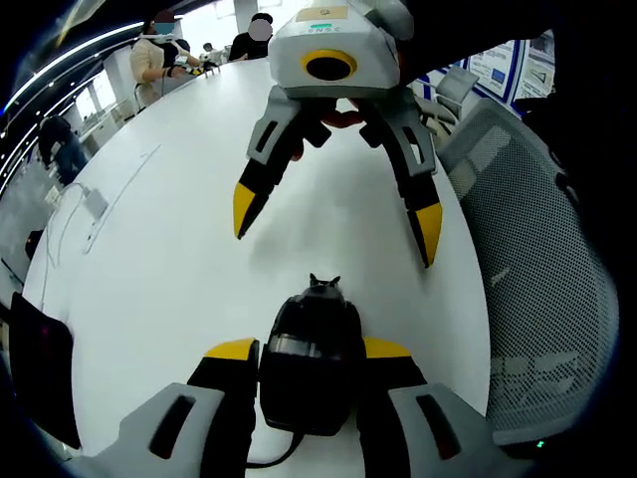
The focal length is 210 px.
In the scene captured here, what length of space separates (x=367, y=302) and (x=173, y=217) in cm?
26.0

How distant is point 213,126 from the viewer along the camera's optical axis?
383 millimetres

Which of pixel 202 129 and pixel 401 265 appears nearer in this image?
pixel 401 265

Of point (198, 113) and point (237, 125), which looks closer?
point (237, 125)

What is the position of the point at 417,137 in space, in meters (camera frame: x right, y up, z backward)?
(0.072, 0.073, -0.120)

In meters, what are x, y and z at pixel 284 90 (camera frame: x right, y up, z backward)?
(-0.020, 0.104, -0.115)

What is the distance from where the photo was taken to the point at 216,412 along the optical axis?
1.73 inches

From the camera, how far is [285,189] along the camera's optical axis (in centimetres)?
25.4

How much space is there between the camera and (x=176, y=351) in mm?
151

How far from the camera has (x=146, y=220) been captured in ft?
0.784

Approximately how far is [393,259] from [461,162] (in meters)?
0.233

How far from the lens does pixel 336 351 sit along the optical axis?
8.1 centimetres

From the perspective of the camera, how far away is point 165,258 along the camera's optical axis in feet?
0.672

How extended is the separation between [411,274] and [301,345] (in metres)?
0.151

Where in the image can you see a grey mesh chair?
(537, 279)

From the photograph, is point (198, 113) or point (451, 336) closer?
point (451, 336)

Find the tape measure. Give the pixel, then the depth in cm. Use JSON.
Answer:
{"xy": [311, 358], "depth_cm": 7.8}

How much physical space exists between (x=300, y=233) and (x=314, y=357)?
0.152 meters

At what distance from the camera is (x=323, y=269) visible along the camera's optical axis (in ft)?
0.647
